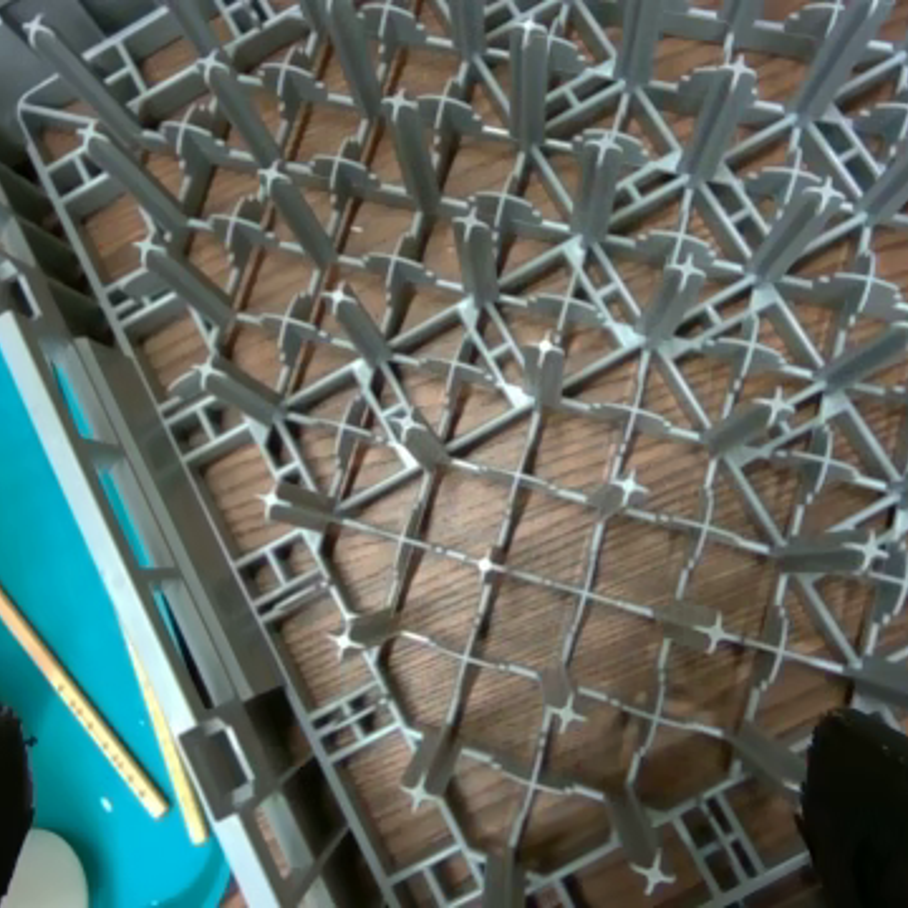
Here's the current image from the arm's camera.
To drag the grey dish rack at <715, 175> toward the middle of the image, which side of it do you hold, right or left? -> left
Is the part of the grey dish rack at <715, 175> lost if only the right half of the frame is kept? -> no
